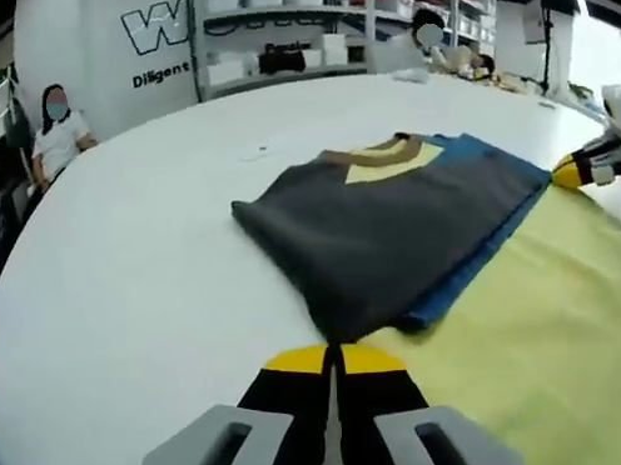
Q1. how far is point (242, 249) from point (423, 84) in real life
(Unit: inches)
A1. Approximately 36 in.

Q2. Point (132, 94) is how far from the camera? (Unit: inches)
A2. Approximately 66 in.

Q3. Which object lies further away from the lens, point (423, 84) or point (440, 224)?
A3. Point (423, 84).

Q4. At what distance from the camera does point (232, 160) appear? (Unit: inches)
A4. Approximately 12 in.

